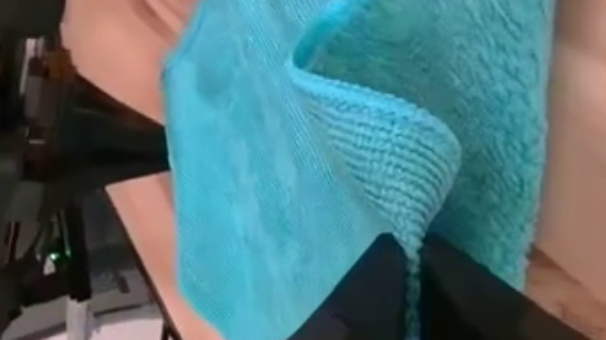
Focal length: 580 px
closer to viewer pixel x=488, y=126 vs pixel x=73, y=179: pixel x=488, y=126
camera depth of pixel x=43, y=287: 30.4 in
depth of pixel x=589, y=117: 4.3 in
